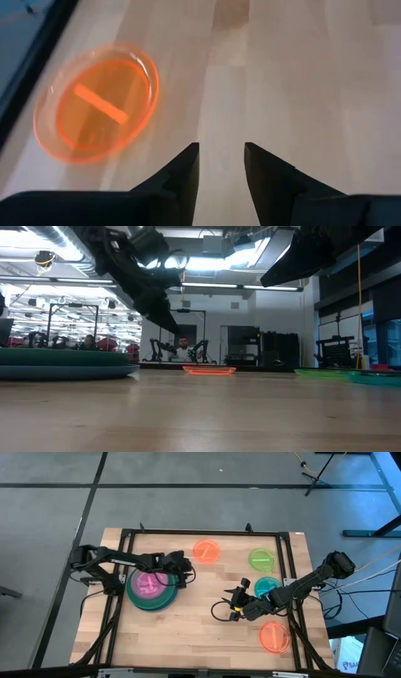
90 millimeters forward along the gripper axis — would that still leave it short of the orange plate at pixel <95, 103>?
Yep
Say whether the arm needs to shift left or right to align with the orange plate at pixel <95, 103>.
Left
